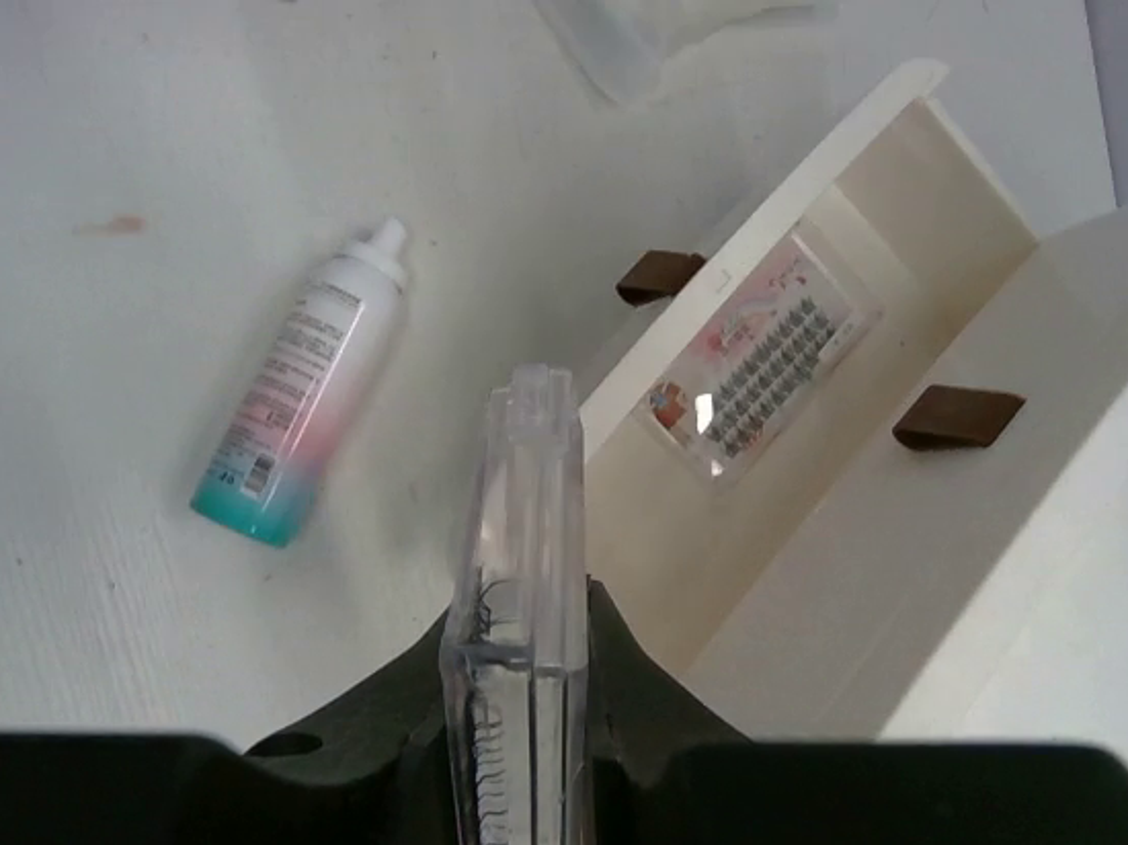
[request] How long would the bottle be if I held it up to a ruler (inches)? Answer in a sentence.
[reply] A ruler laid along the bottle would read about 6.1 inches.
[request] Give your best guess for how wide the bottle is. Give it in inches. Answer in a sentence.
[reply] The bottle measures 1.6 inches across.
